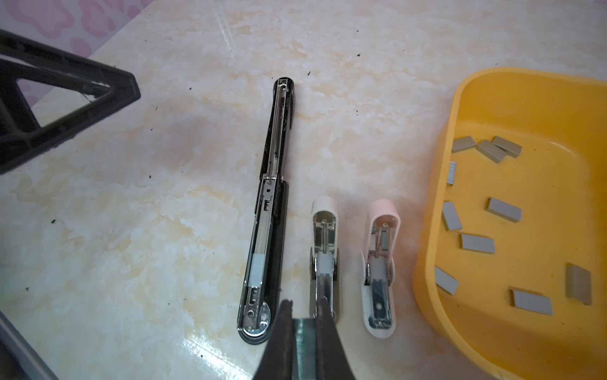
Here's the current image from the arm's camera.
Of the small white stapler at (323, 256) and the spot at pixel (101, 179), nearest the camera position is the small white stapler at (323, 256).
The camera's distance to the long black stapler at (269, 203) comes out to 22 cm.
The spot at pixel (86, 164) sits 30 cm from the camera.
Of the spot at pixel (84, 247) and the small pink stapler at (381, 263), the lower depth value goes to the small pink stapler at (381, 263).
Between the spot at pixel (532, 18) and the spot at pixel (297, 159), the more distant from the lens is the spot at pixel (532, 18).
